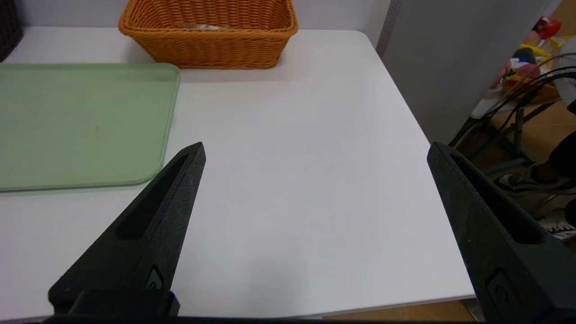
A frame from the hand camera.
Depth-wise, of the spot at [380, 255] and the spot at [531, 303], the nearer is the spot at [531, 303].
Depth-wise, of the spot at [247, 16] and the spot at [40, 242], the nearer is the spot at [40, 242].
Depth-wise, of the spot at [208, 231] and the spot at [126, 285], the nearer is the spot at [126, 285].
The spot at [126, 285] lies at a distance from the spot at [208, 231] of about 288 millimetres.
Relative to the camera, the spot at [442, 126] sits at a depth of 992 millimetres.
